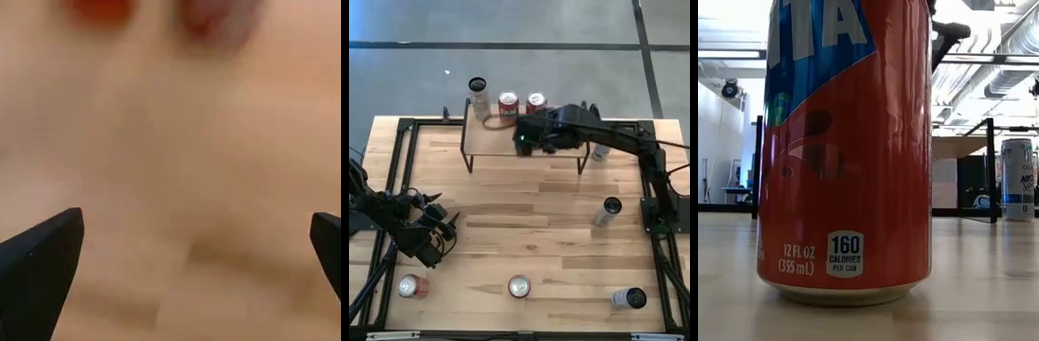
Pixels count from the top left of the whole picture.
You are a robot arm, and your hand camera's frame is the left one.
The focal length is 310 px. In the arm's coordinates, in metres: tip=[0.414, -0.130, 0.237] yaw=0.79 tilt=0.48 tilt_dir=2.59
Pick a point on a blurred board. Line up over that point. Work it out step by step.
Blurred board: pixel (179, 142)
Spot straight below the gripper: (212, 210)
Error right in the image: about -0.039 m
Error up in the image: about 0.079 m
Image right, in the arm's axes = (cos(yaw), sin(yaw)) = (cos(0.79), sin(0.79)) = (0.704, 0.710)
Image up, in the arm's axes = (-sin(yaw), cos(yaw)) = (-0.710, 0.704)
Move = error right * image right + error up * image up = -0.039 * (0.704, 0.710) + 0.079 * (-0.710, 0.704) = (-0.084, 0.028) m
New position = tip + move = (0.414, -0.130) + (-0.084, 0.028) = (0.330, -0.102) m
Length of the move = sqrt((-0.084)^2 + 0.028^2) = 0.089 m
Lined up before moving (within 0.02 m)? 0.089 >= 0.02, so no
